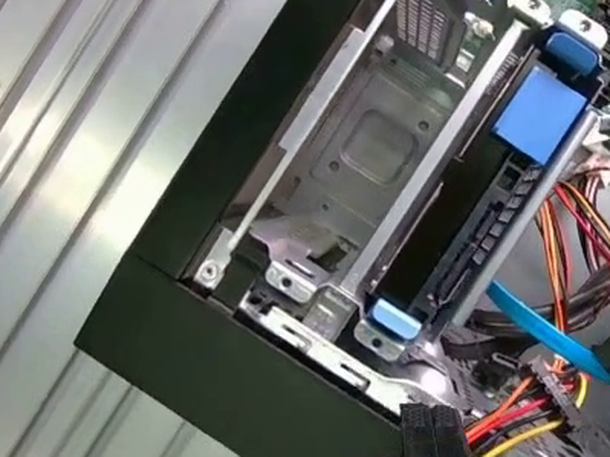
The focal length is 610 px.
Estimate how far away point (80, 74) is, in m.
0.365
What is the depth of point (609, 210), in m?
0.351
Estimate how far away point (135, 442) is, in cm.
36.9
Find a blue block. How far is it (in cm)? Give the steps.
Position in the image: (537, 119)
Opposite edges: (517, 149), (562, 83)
Span in the image = √((562 - 517)² + (149 - 83)²) = 80 px
Physical span ≈ 2.6 cm
Depth = focal length · physical span / span in the image = 610 · 2.6 / 80 = 19.8 cm
